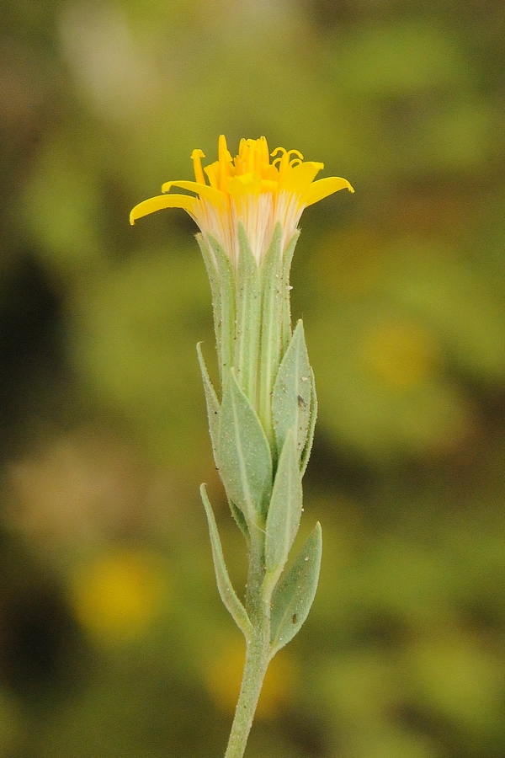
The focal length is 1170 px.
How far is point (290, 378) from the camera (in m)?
0.087
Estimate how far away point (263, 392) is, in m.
0.088
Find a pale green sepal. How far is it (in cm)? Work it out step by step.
Position in the image: (271, 327)
Edge pixels: (273, 448), (278, 222)
Apparent size = sqrt((278 - 273)^2 + (448 - 222)^2) = 226 px
Physical size: about 1.7 cm
Distance = focal length * physical size / apparent size = 1170 * 1.7 / 226 = 8.8 cm
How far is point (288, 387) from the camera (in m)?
0.087
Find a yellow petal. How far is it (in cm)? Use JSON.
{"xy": [162, 205], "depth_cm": 8.6}
